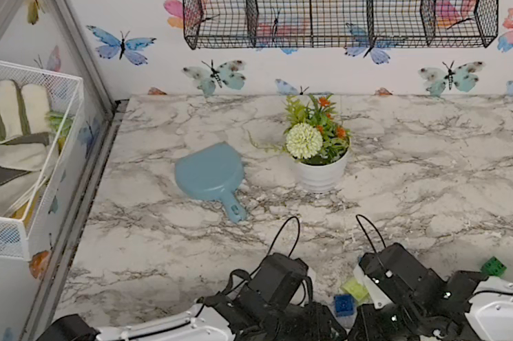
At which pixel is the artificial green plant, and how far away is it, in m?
(312, 135), 0.933 m
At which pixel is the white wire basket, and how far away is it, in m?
(17, 128), 0.794 m
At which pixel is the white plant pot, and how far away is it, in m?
(317, 178), 1.034 m
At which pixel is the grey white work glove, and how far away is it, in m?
(9, 148), 0.767 m
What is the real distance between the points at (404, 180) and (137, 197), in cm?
56.0
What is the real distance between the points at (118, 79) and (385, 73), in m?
0.63
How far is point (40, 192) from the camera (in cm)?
69.1
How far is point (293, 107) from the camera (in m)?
1.00
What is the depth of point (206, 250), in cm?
99.6
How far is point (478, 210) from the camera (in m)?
1.05
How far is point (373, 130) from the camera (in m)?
1.19
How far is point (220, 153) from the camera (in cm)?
114.5
